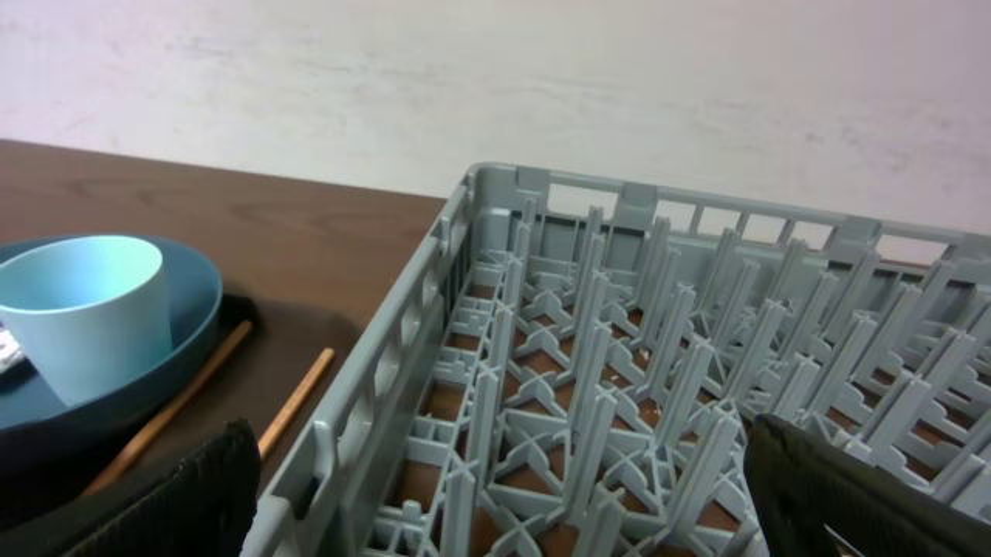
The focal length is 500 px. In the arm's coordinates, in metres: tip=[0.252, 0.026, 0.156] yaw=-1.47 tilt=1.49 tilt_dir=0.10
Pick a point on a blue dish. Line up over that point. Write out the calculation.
Blue dish: at (50, 430)
Going straight down, the gripper lands: below the image
Offset right in the image ≈ -0.201 m
Offset up in the image ≈ 0.101 m
Image right, in the arm's axes = (cos(yaw), sin(yaw)) = (cos(-1.47), sin(-1.47)) = (0.101, -0.995)
Image up, in the arm's axes = (-sin(yaw), cos(yaw)) = (0.995, 0.101)
Move = offset right × image right + offset up × image up = -0.201 × (0.101, -0.995) + 0.101 × (0.995, 0.101) = (0.080, 0.210) m
Goal = tip + move = (0.252, 0.026) + (0.080, 0.210) = (0.332, 0.236) m
Distance to move = √(0.080² + 0.210²) = 0.225 m
Already lined up (within 0.02 m)? 0.225 ≥ 0.02, so no
